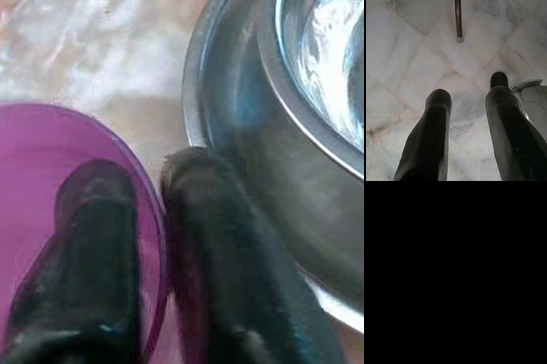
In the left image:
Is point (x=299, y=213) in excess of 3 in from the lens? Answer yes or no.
yes
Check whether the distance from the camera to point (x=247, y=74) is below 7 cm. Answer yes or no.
no
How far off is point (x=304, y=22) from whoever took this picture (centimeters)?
16.2
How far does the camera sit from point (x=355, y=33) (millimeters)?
175
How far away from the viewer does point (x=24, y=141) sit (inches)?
5.5
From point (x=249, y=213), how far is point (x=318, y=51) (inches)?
4.3
